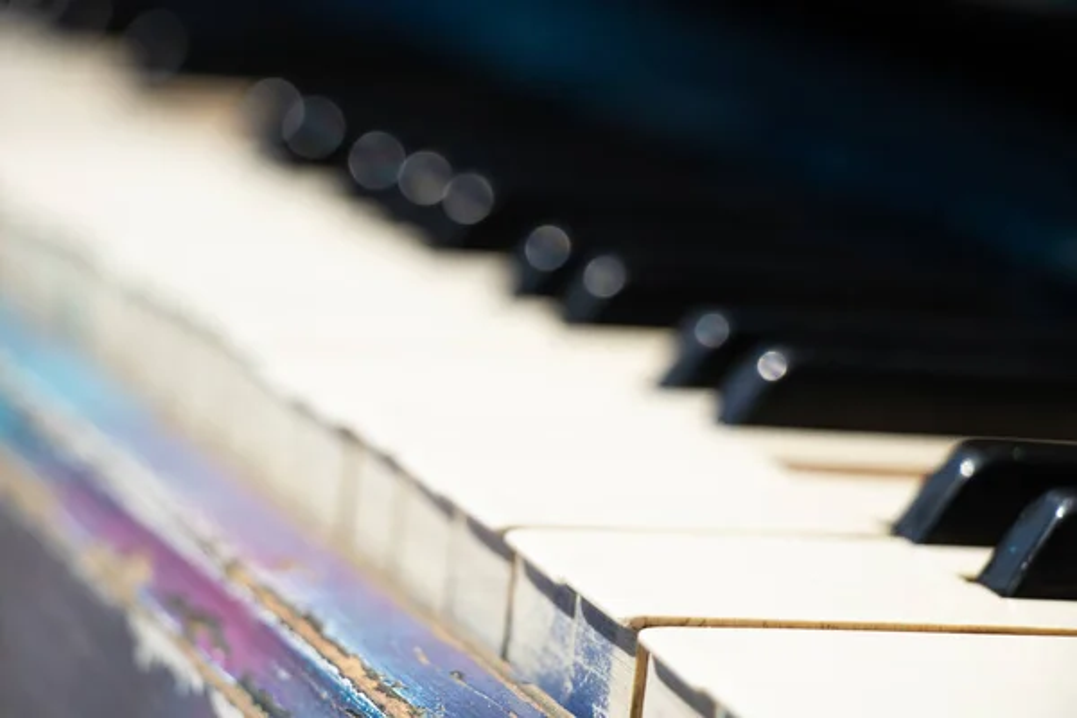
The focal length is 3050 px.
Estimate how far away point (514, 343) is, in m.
0.502
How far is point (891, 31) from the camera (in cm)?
61.0
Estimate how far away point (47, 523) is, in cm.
49.2
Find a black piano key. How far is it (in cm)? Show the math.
Position in the image: (769, 282)
Opposite edges: (571, 282), (998, 282)
Size in the image = 998 - 571 = 427 px
Actual size ~ 7.5 cm
Distance from the camera = focal length * actual size / size in the image = 3050 * 7.5 / 427 = 53.6 cm
